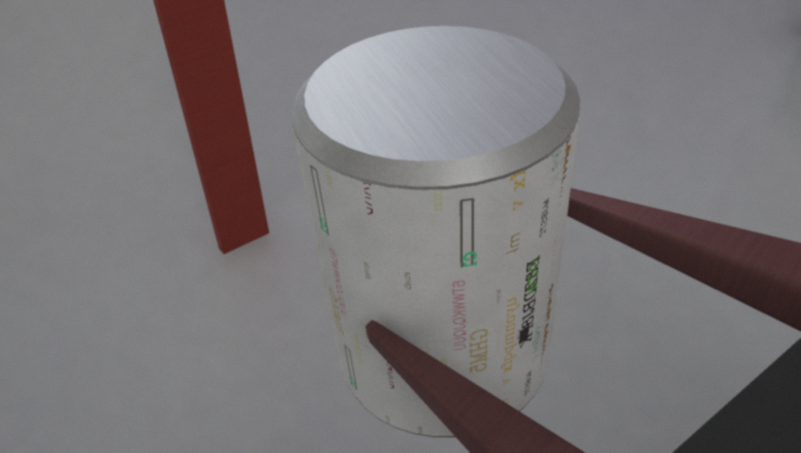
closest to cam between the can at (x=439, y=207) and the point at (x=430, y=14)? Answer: The can at (x=439, y=207)
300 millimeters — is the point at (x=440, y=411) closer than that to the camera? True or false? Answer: True
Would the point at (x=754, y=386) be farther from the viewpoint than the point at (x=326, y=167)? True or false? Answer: True
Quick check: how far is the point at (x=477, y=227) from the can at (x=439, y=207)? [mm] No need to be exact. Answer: ~12 millimeters
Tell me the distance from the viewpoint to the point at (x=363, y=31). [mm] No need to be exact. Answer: ~3207 millimeters
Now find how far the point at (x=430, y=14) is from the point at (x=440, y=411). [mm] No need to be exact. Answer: ~3352 millimeters
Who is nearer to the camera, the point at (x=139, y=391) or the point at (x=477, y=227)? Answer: The point at (x=477, y=227)
